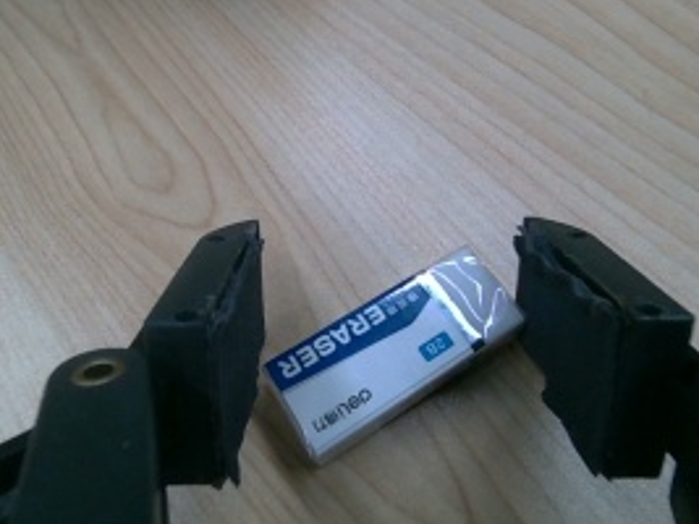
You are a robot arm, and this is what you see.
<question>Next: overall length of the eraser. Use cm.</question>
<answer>Roughly 3.9 centimetres.</answer>
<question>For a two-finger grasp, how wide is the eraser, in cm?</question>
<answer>Roughly 1.6 centimetres.</answer>
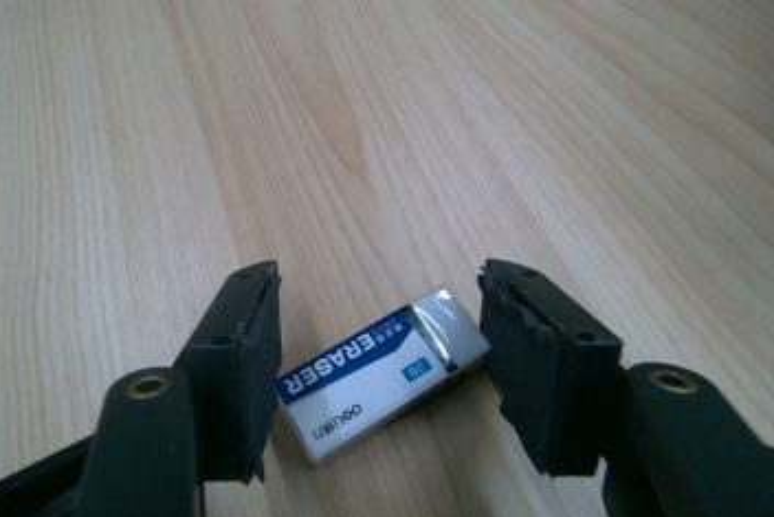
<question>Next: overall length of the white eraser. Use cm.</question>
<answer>Roughly 4.0 centimetres.</answer>
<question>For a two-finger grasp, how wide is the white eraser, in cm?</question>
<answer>Roughly 1.8 centimetres.</answer>
